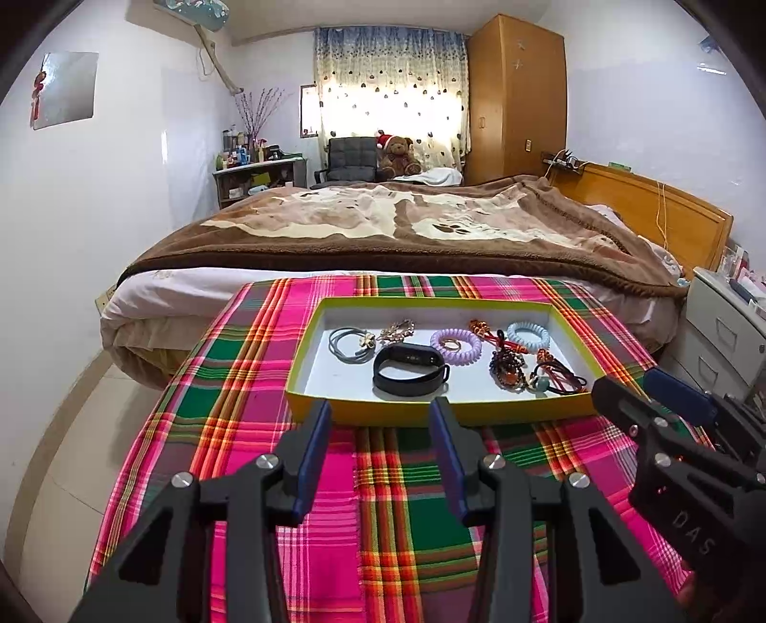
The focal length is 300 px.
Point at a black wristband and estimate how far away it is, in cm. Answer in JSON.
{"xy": [402, 353], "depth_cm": 27.2}
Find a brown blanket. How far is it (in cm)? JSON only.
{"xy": [514, 225], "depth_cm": 106.6}
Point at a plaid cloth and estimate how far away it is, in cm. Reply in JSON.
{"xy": [378, 548], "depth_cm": 13.9}
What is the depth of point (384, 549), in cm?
13.9
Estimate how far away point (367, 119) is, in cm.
212.9
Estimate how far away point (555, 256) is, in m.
0.563
